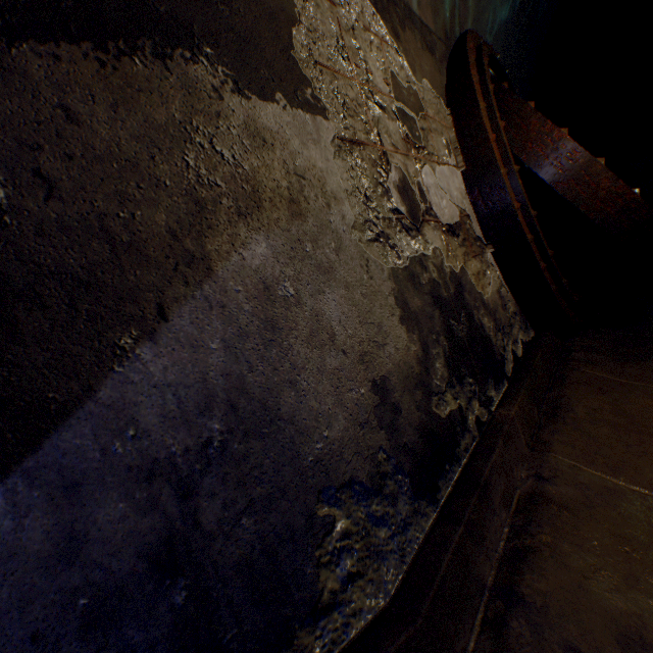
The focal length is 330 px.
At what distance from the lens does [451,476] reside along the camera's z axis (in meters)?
1.34

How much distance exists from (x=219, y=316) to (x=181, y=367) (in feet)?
0.50

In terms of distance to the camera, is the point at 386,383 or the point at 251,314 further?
the point at 386,383

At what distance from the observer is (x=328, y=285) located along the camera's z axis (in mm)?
1075

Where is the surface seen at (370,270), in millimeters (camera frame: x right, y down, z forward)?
(174, -218, 1277)

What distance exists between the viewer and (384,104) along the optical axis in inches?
67.2

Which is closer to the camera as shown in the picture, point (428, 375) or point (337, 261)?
point (337, 261)

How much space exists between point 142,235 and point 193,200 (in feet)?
0.51

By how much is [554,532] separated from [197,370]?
146cm

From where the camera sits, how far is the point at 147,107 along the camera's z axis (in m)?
0.81

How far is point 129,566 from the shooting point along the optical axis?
2.22 feet

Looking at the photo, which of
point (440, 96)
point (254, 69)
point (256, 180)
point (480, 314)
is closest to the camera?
point (256, 180)

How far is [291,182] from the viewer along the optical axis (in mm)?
1060

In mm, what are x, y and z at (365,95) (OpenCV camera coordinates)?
(190, -1115, 1575)

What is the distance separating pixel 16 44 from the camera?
70cm

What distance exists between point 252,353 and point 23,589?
1.98 feet

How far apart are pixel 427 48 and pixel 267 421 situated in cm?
284

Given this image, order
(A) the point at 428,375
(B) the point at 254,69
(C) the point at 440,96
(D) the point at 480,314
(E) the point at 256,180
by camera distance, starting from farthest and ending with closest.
(C) the point at 440,96, (D) the point at 480,314, (A) the point at 428,375, (B) the point at 254,69, (E) the point at 256,180

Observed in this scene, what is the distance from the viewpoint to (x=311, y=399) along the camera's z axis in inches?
35.8

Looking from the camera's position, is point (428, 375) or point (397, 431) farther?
point (428, 375)

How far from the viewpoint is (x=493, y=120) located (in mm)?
2393

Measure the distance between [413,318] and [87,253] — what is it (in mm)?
1159

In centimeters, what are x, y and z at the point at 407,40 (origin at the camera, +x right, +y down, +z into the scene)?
(52, -184, 210)
